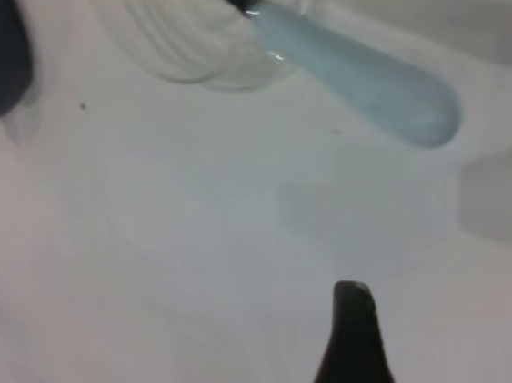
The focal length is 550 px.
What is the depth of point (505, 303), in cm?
16.9
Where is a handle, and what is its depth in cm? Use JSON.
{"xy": [404, 99], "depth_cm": 15.9}
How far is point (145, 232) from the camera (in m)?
0.291
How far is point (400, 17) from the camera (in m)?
0.148
